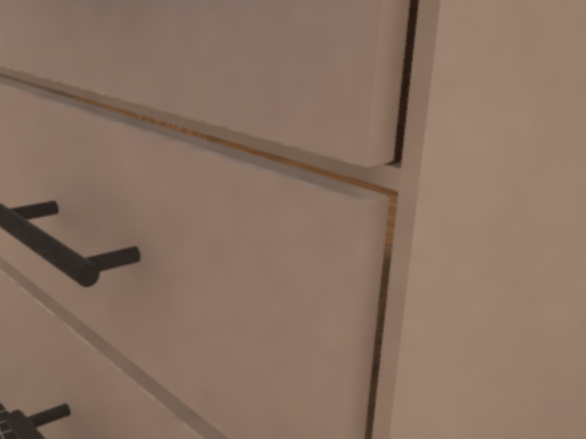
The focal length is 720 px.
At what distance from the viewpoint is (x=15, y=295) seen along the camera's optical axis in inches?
18.29

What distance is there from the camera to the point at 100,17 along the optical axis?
12.43 inches

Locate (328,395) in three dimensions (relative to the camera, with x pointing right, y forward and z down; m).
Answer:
(0.012, 0.249, 0.060)

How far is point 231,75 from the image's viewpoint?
0.256 meters

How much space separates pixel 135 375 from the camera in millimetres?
362

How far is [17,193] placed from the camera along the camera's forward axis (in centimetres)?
42.8

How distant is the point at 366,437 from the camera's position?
0.262 m

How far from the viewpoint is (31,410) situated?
48.3 cm

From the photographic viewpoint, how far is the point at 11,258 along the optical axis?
0.457 m

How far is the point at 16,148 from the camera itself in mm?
416
